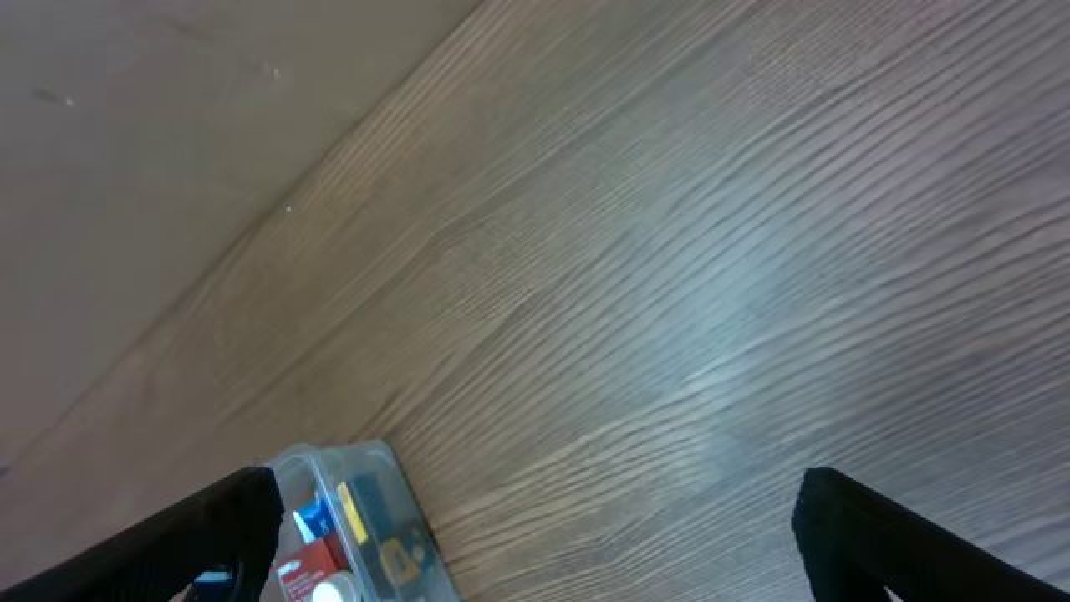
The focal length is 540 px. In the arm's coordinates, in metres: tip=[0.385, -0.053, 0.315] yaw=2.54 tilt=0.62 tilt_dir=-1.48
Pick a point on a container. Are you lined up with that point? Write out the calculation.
Container: pixel (343, 487)
Going straight down, the gripper lands at: (719, 363)
Gap right in the picture ≈ -0.288 m
Gap up in the picture ≈ -0.110 m
Picture right, in the arm's axes = (cos(yaw), sin(yaw)) = (cos(2.54), sin(2.54)) = (-0.824, 0.566)
Picture up, in the arm's axes = (-sin(yaw), cos(yaw)) = (-0.566, -0.824)
Move = gap right × picture right + gap up × picture up = -0.288 × (-0.824, 0.566) + (-0.110) × (-0.566, -0.824) = (0.300, -0.072) m
Target = tip + move = (0.385, -0.053) + (0.300, -0.072) = (0.685, -0.125) m
Distance to move = √(0.300² + (-0.072)²) = 0.309 m
Lined up (within 0.02 m)? 0.309 ≥ 0.02, so no
